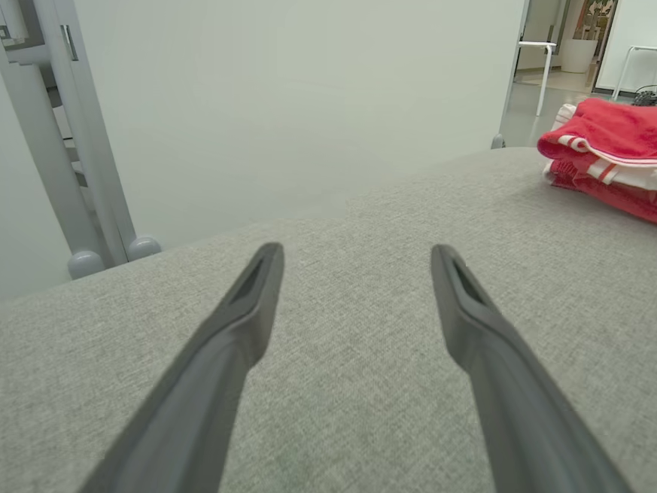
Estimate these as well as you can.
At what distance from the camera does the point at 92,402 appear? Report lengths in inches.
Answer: 5.4
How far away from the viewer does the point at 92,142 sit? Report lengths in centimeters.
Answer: 44.2
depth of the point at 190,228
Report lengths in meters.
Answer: 0.561
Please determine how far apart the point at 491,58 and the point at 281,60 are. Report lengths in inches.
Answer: 22.7
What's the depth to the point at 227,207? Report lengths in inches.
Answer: 23.0
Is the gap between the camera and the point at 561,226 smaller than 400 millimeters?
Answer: Yes.
